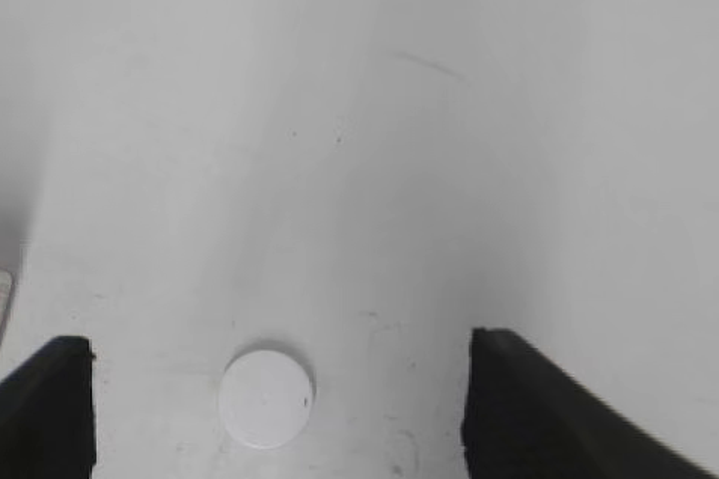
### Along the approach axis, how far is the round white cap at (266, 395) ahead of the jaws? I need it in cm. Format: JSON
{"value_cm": 15}

